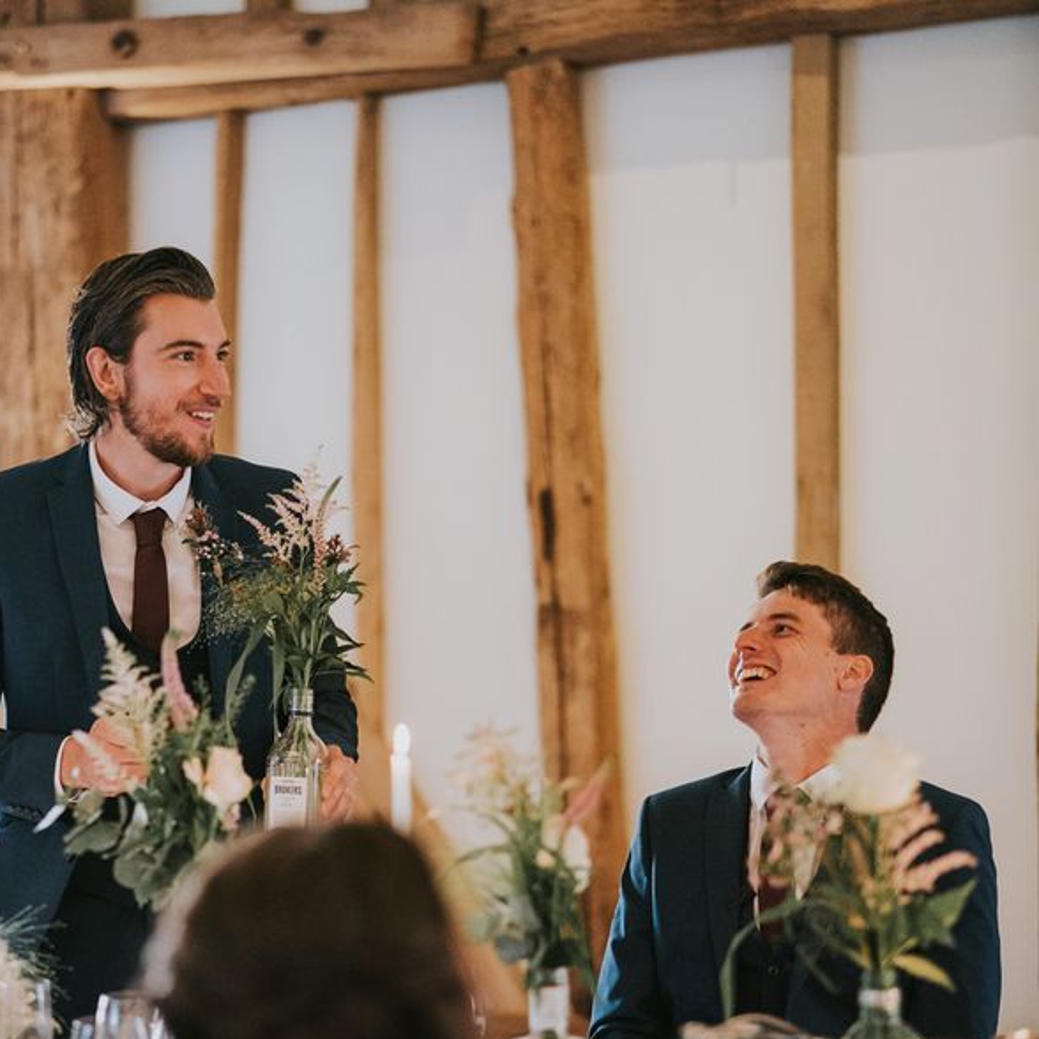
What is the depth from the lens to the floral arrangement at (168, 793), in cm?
192.7
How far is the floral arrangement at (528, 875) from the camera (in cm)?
174.9
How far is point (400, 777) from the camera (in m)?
2.08
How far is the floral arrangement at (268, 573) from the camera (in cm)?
236.9
